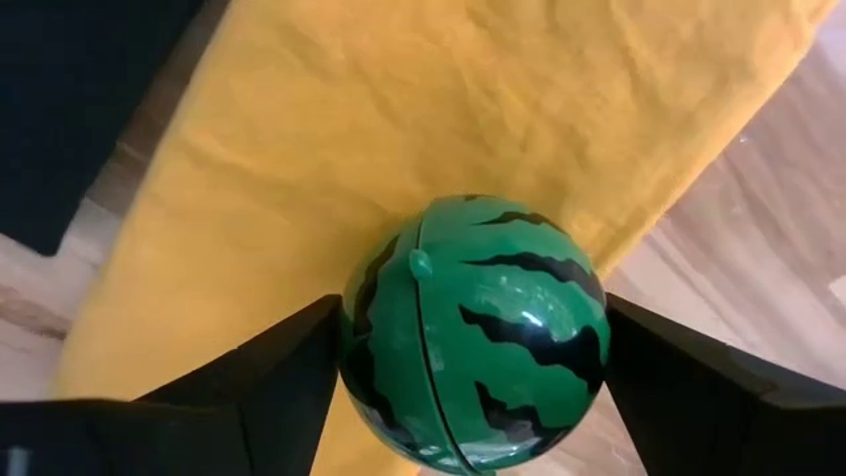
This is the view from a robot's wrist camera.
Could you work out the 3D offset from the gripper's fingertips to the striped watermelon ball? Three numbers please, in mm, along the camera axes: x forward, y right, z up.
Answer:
(-34, -3, 2)
